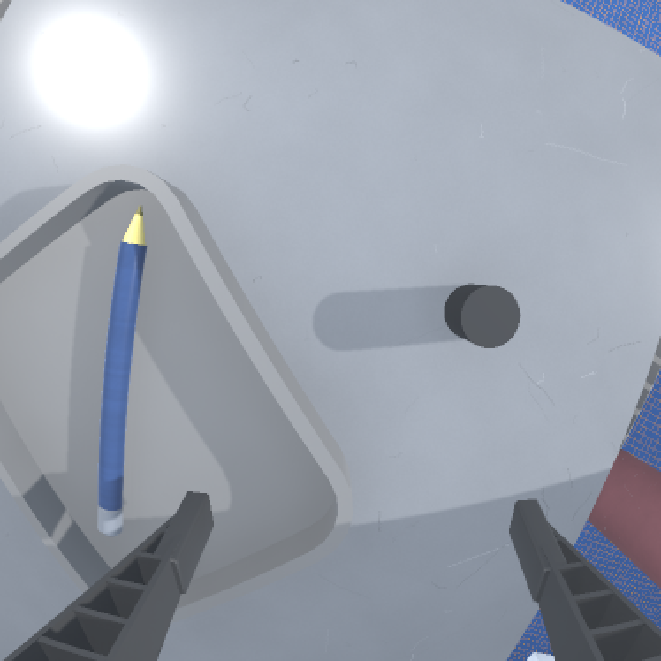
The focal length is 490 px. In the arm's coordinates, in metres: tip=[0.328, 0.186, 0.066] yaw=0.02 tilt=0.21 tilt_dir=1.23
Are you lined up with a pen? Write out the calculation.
Pen: at (119, 375)
Where the gripper would land: (356, 486)
Error right in the image ~ -0.073 m
Error up in the image ~ 0.037 m
Image right, in the arm's axes = (cos(yaw), sin(yaw)) = (cos(0.02), sin(0.02)) = (1.000, 0.020)
Image up, in the arm's axes = (-sin(yaw), cos(yaw)) = (-0.020, 1.000)
Move = error right * image right + error up * image up = -0.073 * (1.000, 0.020) + 0.037 * (-0.020, 1.000) = (-0.074, 0.036) m
Goal = tip + move = (0.328, 0.186) + (-0.074, 0.036) = (0.254, 0.222) m
Length of the move = sqrt((-0.074)**2 + 0.036**2) = 0.082 m
Lined up (within 0.02 m)? 0.082 >= 0.02, so no
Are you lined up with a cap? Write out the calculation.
Cap: at (483, 315)
Where the gripper would land: (356, 486)
Error right in the image ~ 0.033 m
Error up in the image ~ 0.058 m
Image right, in the arm's axes = (cos(yaw), sin(yaw)) = (cos(0.02), sin(0.02)) = (1.000, 0.020)
Image up, in the arm's axes = (-sin(yaw), cos(yaw)) = (-0.020, 1.000)
Move = error right * image right + error up * image up = 0.033 * (1.000, 0.020) + 0.058 * (-0.020, 1.000) = (0.032, 0.059) m
Goal = tip + move = (0.328, 0.186) + (0.032, 0.059) = (0.360, 0.245) m
Length of the move = sqrt(0.032**2 + 0.059**2) = 0.067 m
Lined up (within 0.02 m)? 0.067 >= 0.02, so no
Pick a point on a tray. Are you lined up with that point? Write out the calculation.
Tray: at (177, 402)
Where the gripper would land: (356, 486)
Error right in the image ~ -0.057 m
Error up in the image ~ 0.028 m
Image right, in the arm's axes = (cos(yaw), sin(yaw)) = (cos(0.02), sin(0.02)) = (1.000, 0.020)
Image up, in the arm's axes = (-sin(yaw), cos(yaw)) = (-0.020, 1.000)
Move = error right * image right + error up * image up = -0.057 * (1.000, 0.020) + 0.028 * (-0.020, 1.000) = (-0.058, 0.027) m
Goal = tip + move = (0.328, 0.186) + (-0.058, 0.027) = (0.270, 0.213) m
Length of the move = sqrt((-0.058)**2 + 0.027**2) = 0.064 m
Lined up (within 0.02 m)? 0.064 >= 0.02, so no
